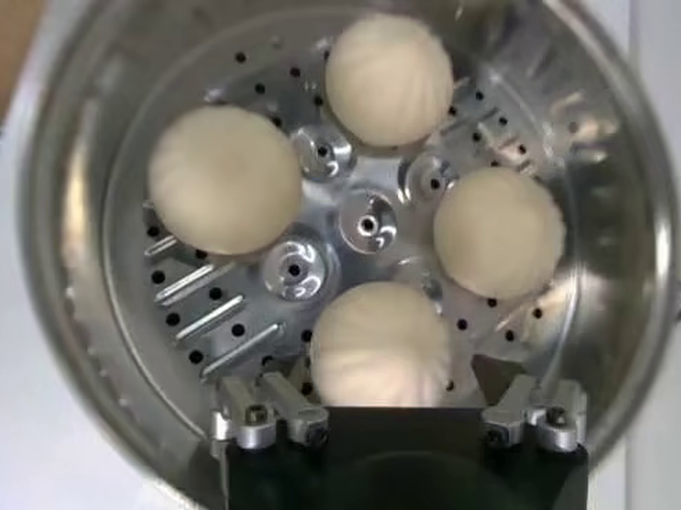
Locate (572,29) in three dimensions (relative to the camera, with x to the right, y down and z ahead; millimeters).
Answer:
(125, -121, 235)

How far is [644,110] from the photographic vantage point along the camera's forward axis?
0.229 meters

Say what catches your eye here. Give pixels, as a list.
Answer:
- steamer (609, 153)

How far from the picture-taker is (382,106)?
244 millimetres

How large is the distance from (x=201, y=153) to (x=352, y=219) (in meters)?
0.088

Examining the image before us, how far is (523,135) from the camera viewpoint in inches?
10.82

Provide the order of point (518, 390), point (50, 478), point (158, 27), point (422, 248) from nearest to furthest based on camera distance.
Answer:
point (518, 390)
point (158, 27)
point (422, 248)
point (50, 478)

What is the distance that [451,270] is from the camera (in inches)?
10.11

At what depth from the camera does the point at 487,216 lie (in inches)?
9.38

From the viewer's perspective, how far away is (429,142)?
27.3cm

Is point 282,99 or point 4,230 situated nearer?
point 282,99

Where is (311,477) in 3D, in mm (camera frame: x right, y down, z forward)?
(-8, 63, 128)

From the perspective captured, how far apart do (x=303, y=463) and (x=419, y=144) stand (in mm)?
196

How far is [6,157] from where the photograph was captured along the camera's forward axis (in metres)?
0.389

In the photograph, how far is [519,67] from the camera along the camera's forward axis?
0.879ft

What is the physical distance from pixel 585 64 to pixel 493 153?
6.8cm

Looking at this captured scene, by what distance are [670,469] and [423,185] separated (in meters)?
0.362
